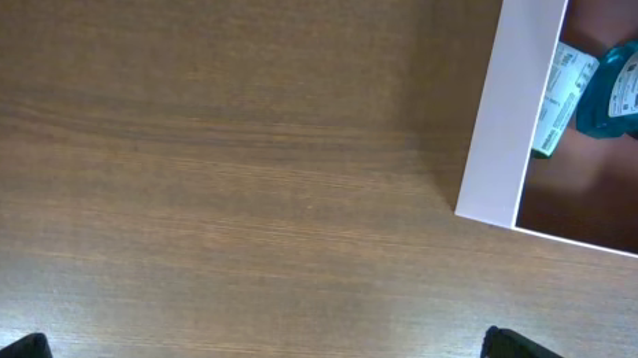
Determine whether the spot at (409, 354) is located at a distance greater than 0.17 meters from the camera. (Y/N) Y
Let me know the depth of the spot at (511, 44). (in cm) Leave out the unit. 37.0
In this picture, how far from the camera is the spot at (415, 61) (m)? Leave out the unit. 0.398
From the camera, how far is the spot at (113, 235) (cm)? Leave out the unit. 37.2
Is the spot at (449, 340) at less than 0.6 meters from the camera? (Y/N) Y
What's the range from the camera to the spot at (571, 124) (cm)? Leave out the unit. 41.1
